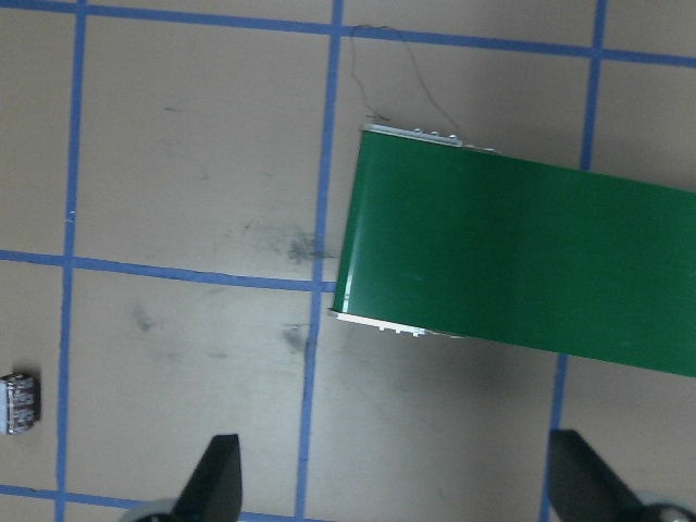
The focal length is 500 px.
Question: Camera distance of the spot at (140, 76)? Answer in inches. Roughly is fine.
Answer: ~19 inches

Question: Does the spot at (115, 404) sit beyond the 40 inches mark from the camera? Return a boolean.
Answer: false

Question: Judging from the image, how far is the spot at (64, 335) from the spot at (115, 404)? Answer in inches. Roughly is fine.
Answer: ~3 inches

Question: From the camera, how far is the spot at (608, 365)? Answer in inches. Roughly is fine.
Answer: ~19 inches

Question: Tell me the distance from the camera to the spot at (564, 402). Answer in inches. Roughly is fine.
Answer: ~19 inches

